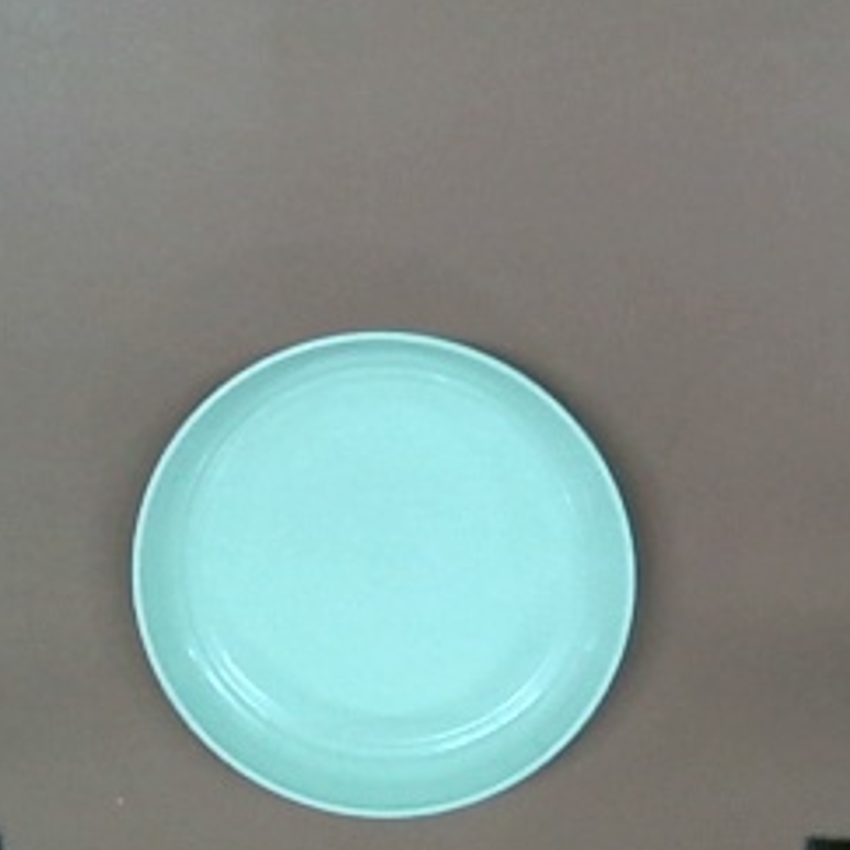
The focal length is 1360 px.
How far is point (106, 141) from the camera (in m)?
0.536
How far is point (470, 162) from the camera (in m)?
0.535
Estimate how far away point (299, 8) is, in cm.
52.7
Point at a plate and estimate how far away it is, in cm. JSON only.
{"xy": [383, 561], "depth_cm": 55.3}
